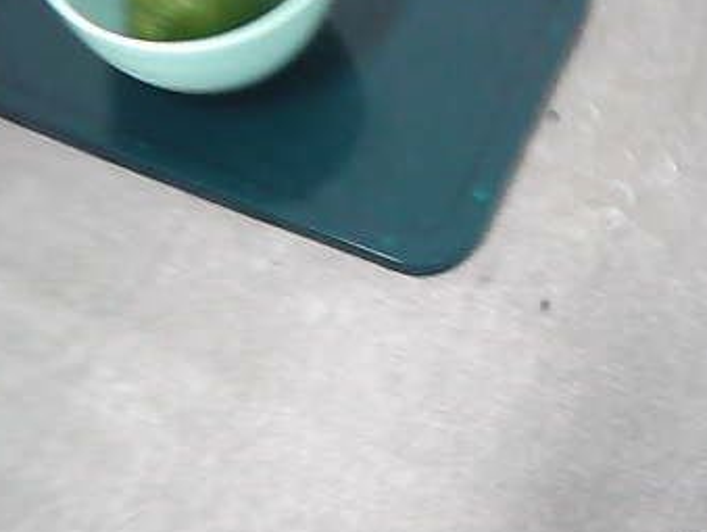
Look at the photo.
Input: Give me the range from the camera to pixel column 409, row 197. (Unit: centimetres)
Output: Approximately 37.5 centimetres.
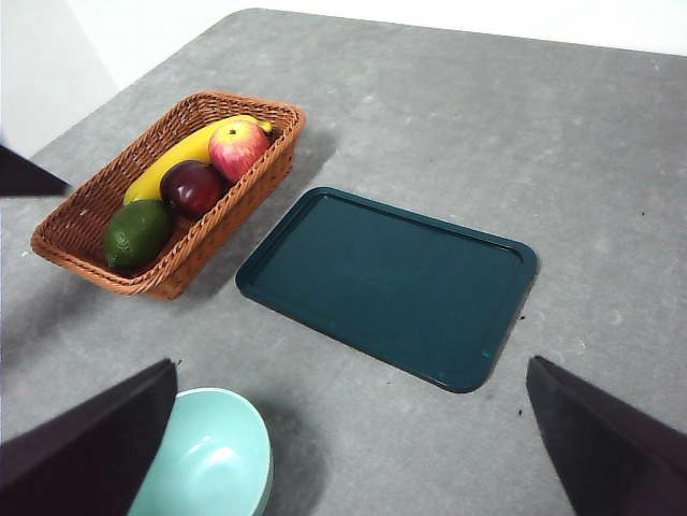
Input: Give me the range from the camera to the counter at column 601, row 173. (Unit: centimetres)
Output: Approximately 51.0 centimetres.
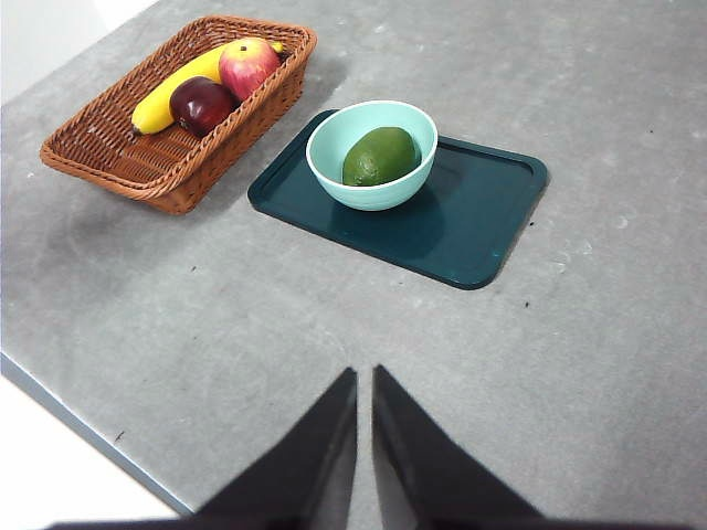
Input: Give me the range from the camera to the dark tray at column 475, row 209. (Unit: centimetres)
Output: Approximately 46.0 centimetres.
